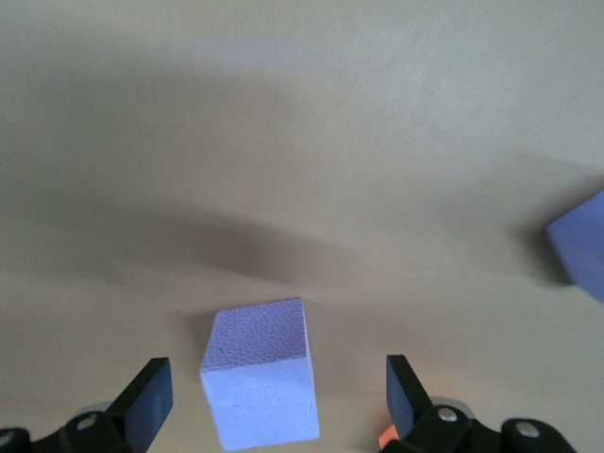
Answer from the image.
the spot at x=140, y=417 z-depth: 4.7 inches.
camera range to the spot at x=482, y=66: 7.7 inches.
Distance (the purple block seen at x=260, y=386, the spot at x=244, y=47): 6.8 inches.
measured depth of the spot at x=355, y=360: 10.5 inches.
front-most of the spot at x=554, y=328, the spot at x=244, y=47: The spot at x=244, y=47.
